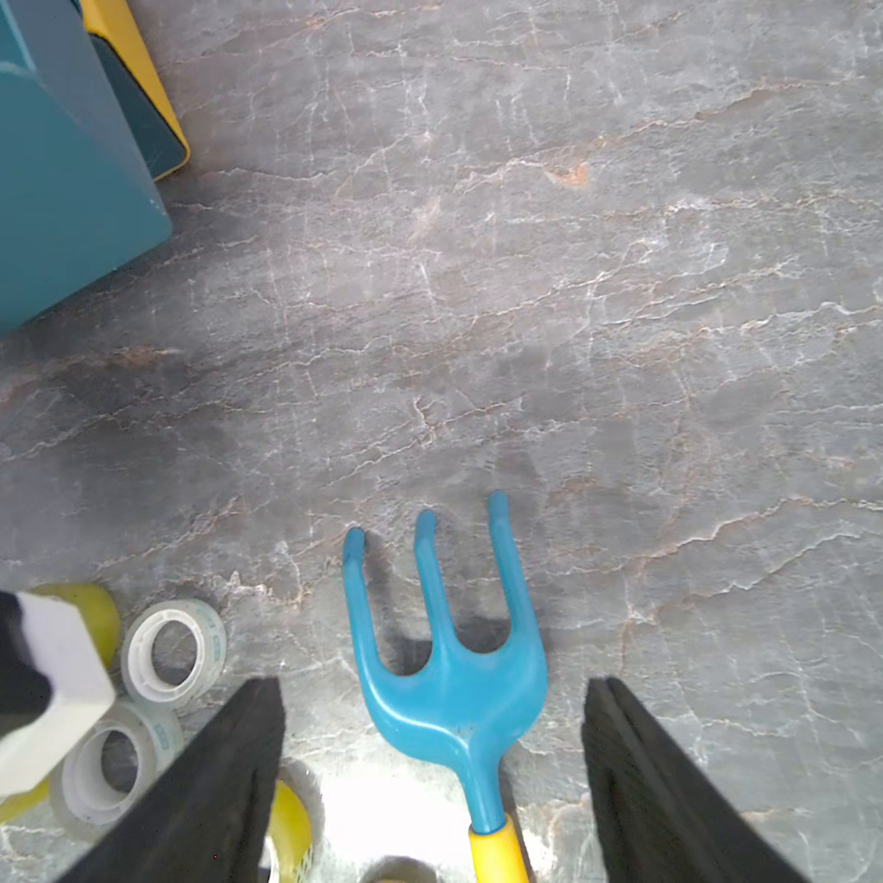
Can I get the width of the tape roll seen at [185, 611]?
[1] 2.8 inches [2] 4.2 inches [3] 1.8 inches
3

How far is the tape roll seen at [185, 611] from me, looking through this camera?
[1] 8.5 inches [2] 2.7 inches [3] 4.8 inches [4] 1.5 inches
1

